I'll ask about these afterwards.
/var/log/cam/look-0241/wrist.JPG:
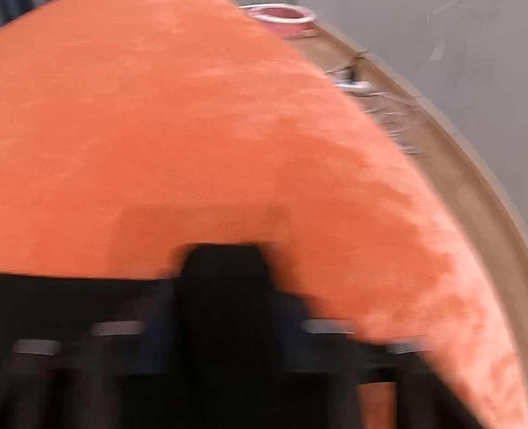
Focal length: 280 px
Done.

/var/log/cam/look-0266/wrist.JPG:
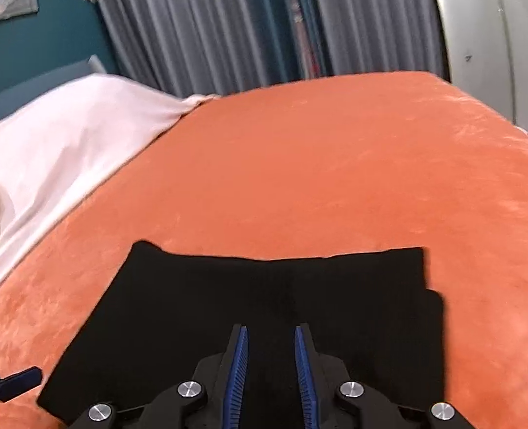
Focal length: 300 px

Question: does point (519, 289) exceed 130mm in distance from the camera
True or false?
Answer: true

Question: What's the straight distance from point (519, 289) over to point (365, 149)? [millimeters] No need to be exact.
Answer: I get 357mm.

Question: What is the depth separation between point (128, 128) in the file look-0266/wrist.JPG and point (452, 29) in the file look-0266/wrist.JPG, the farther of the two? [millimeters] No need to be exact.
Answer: The gap is 494mm.

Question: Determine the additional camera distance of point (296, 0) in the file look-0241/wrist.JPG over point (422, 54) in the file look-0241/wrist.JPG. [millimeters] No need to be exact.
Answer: 472mm.

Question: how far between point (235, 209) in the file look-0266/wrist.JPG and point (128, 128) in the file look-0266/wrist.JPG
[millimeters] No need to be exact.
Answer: Just about 840mm.

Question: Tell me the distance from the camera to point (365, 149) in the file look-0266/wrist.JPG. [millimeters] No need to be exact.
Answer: 494mm, roughly.

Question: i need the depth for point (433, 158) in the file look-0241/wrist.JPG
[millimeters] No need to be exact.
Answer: Somewhere near 917mm.

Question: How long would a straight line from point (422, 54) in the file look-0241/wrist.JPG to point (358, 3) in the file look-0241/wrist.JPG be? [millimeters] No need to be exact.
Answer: Just about 399mm.

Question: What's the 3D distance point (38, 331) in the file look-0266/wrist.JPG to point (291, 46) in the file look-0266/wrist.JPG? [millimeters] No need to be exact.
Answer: About 1963mm.

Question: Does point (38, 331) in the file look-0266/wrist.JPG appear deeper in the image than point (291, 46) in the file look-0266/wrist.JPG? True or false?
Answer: false

